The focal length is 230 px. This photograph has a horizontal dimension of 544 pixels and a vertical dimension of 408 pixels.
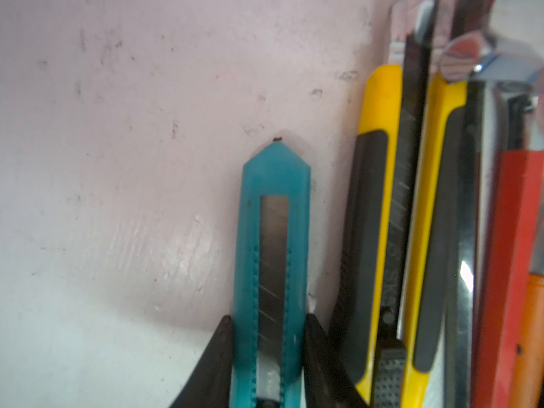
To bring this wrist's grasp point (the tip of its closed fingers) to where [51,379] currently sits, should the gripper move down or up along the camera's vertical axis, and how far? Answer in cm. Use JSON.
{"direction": "down", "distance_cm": 2.6}

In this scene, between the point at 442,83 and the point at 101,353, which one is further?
the point at 101,353

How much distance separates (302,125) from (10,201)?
0.116 m

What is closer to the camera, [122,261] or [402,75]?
[402,75]

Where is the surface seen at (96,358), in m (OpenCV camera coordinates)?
(-0.079, 0.065, 0.101)

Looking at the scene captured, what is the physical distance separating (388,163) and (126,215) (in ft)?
0.317

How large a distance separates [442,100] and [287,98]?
0.157 feet

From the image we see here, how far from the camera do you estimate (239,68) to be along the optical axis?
7.8 centimetres

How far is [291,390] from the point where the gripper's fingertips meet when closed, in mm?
21

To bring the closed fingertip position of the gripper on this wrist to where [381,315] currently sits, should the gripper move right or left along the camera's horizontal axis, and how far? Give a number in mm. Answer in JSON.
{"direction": "right", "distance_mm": 43}

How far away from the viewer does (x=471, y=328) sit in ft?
0.320

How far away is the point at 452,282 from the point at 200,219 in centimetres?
10.4

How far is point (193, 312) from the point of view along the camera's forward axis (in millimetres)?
98

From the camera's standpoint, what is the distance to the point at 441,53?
2.79 inches

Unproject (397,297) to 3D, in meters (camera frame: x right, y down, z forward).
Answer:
(0.045, 0.032, 0.084)

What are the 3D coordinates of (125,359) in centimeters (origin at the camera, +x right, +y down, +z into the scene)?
(-6.6, 6.5, 10.2)

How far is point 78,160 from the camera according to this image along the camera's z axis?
83mm

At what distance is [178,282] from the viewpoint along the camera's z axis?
95 mm

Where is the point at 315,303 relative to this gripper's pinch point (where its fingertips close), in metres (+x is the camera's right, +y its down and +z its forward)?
(0.022, -0.010, 0.003)

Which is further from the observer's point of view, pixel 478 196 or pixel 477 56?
pixel 478 196

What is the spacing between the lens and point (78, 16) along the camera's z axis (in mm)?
74

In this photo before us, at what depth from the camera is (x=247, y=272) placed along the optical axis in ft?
0.268

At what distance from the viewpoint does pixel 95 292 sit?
9.5 cm

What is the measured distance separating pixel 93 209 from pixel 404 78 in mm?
119

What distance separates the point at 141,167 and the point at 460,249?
125mm
